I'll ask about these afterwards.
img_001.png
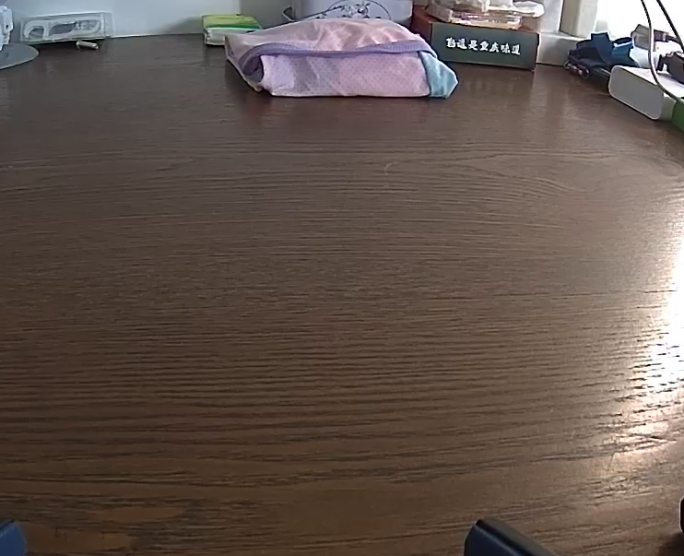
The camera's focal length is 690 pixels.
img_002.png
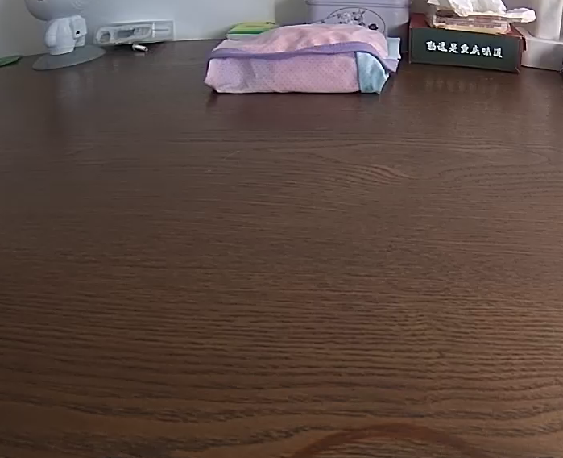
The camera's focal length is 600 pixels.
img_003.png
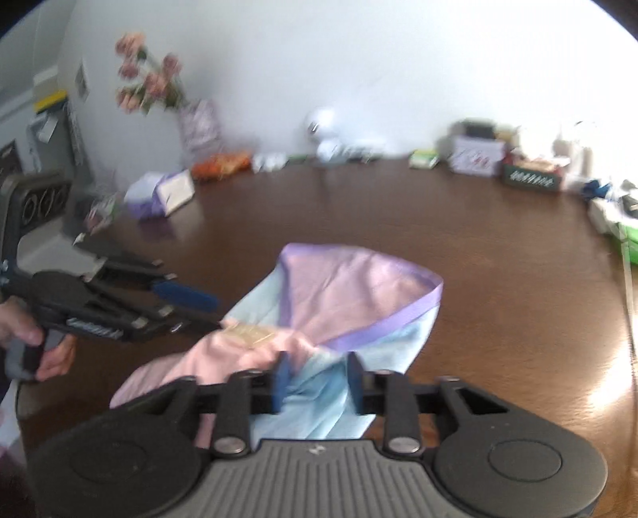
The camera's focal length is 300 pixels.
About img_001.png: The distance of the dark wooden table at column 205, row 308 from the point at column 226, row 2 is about 0.497 m.
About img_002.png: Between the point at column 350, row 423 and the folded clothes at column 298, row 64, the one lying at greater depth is the folded clothes at column 298, row 64.
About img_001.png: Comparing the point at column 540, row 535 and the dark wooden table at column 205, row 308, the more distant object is the dark wooden table at column 205, row 308.
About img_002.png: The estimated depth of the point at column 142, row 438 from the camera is 0.168 m.
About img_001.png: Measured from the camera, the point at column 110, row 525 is 0.153 m away.
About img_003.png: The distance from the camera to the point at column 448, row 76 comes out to 0.439 m.
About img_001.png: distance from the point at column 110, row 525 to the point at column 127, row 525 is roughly 0.004 m
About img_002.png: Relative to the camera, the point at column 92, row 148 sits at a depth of 0.383 m.
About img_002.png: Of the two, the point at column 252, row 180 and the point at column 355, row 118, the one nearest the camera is the point at column 252, row 180.
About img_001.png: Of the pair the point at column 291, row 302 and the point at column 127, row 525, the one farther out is the point at column 291, row 302.
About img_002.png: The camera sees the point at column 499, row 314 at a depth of 0.212 m.
